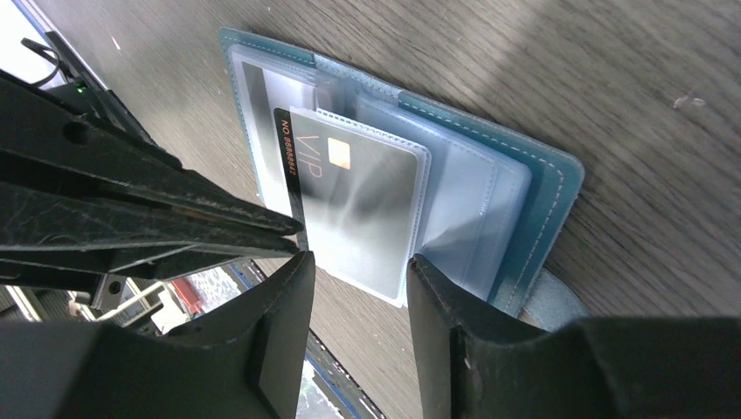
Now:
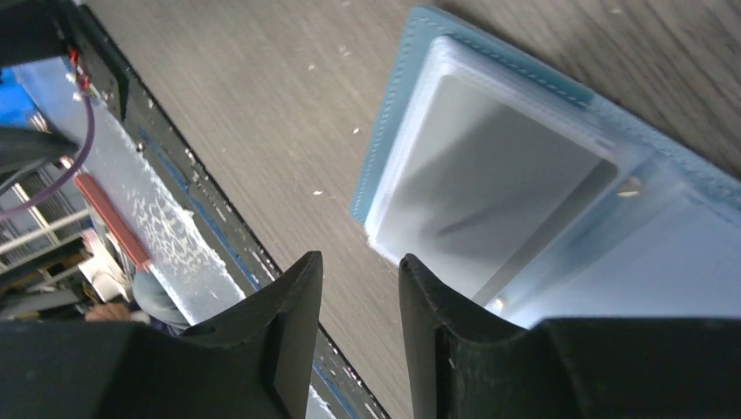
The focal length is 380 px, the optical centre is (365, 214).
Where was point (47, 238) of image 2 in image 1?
[140, 304]
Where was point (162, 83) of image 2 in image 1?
[160, 135]
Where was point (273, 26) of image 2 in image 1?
[193, 68]
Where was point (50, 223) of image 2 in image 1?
[142, 290]
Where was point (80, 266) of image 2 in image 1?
[152, 317]
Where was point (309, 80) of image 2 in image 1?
[221, 102]
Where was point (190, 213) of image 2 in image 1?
hidden
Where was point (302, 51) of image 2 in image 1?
[211, 82]
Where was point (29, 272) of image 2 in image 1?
hidden
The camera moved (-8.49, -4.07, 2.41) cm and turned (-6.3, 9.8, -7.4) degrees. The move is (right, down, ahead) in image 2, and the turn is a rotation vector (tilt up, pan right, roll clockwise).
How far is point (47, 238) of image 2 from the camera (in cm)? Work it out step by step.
Match in image 1: (140, 304)
Lens distortion: small
With the camera's turn undone = (140, 304) rotated by (6.3, -9.8, 7.4) degrees = (38, 232)
Disparity in x = 38 - 47 = -9 px, too small to triangulate
Depth by eye ≈ 318.3 cm
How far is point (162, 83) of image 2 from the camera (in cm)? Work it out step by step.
Match in image 1: (160, 135)
Lens distortion: small
With the camera's turn undone = (160, 135) rotated by (6.3, -9.8, 7.4) degrees = (74, 43)
Disparity in x = 74 - 162 = -88 px
Pixels from centre = 74 - 365 = -291 px
Depth = (focal length * move right - pixels from centre * move ahead) / disparity = (380 * (-8.49) - (-291) * 2.41) / (-88) = (-3226.2 - (-701.31)) / (-88) = -2524.89 / (-88) = 28.7 cm
